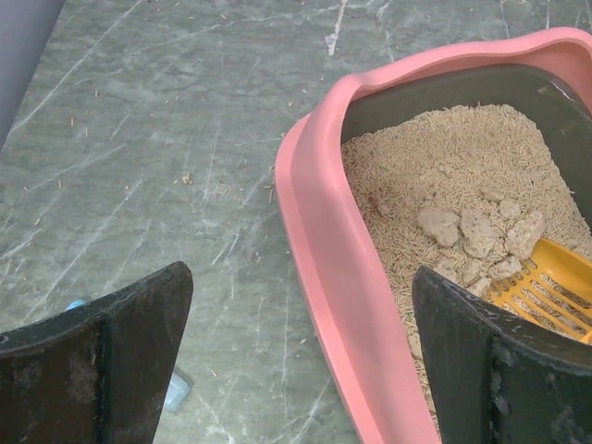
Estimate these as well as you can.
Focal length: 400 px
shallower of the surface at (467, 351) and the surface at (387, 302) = surface at (467, 351)
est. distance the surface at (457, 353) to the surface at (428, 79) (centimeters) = 26.6
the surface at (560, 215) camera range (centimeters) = 34.1
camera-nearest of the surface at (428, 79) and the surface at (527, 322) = surface at (527, 322)
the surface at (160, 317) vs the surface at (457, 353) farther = surface at (160, 317)
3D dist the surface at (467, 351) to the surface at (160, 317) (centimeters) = 8.6
